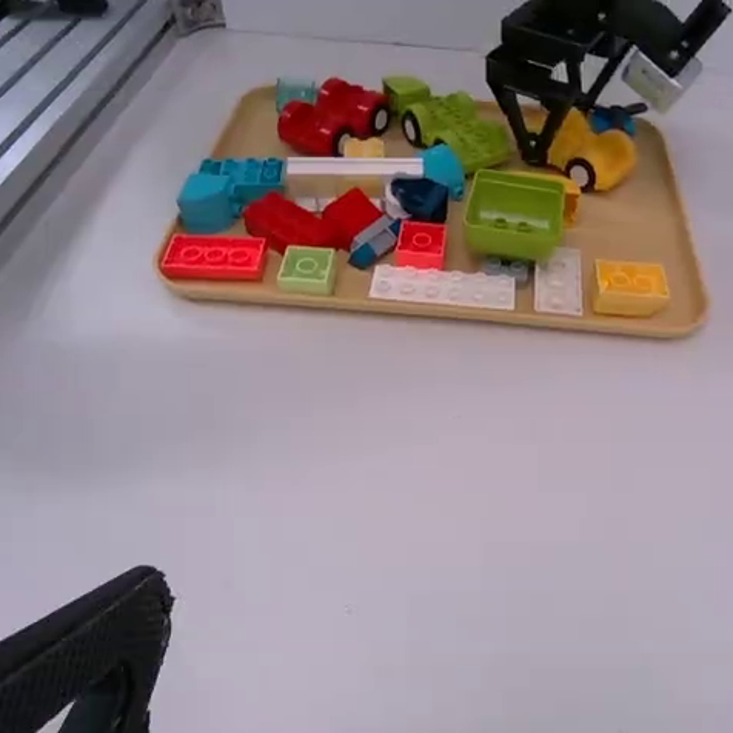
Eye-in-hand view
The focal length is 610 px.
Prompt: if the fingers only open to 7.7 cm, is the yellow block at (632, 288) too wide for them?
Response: nope

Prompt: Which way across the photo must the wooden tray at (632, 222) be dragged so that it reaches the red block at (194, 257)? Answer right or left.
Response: left

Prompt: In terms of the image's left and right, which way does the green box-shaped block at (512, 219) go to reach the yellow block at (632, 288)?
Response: right

